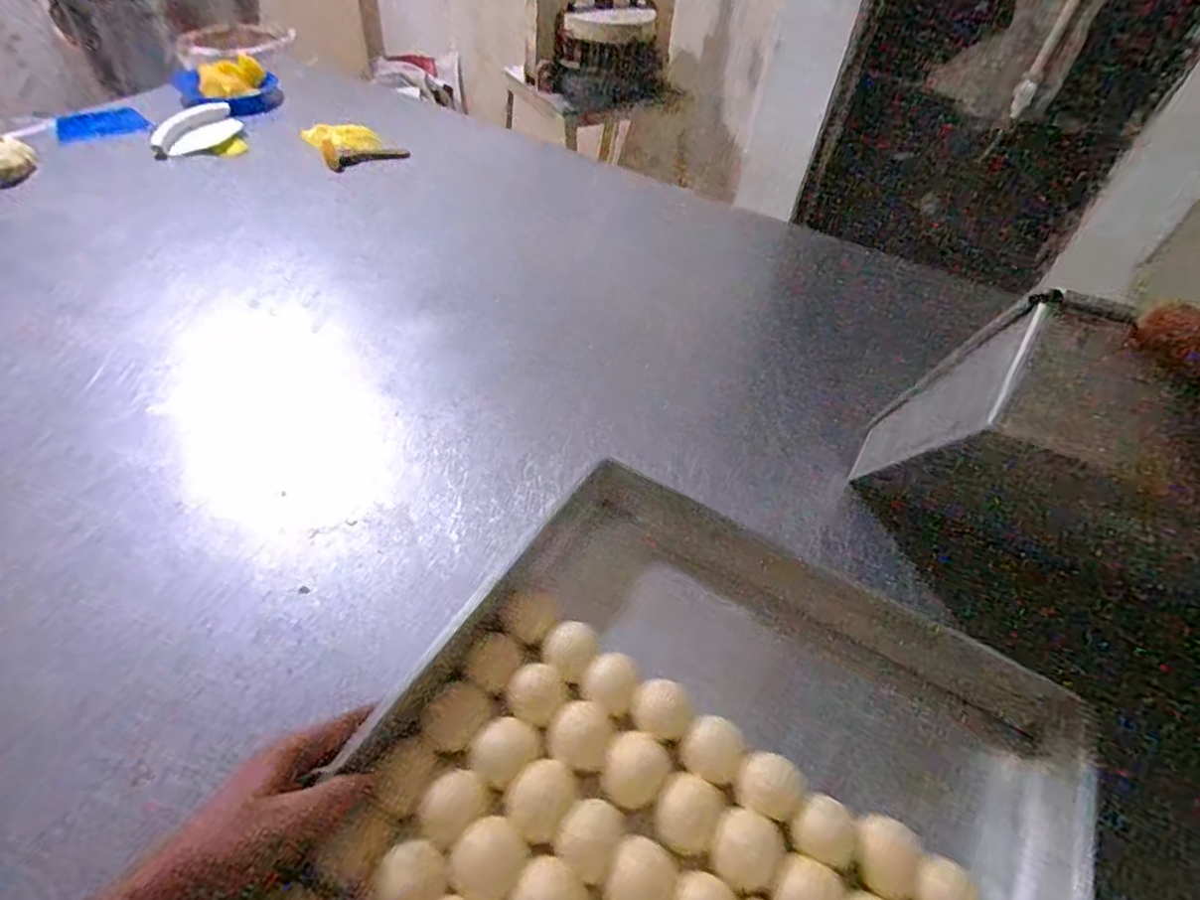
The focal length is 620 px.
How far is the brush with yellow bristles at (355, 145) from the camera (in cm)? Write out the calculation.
Opposite edges: (300, 133), (410, 156)
True size ≈ 18.3 cm
Size in pixels = √((410 − 300)² + (156 − 133)²) = 112 px
Distance from the camera = focal length × true size ÷ size in pixels = 620 × 18.3 ÷ 112 = 101.3 cm
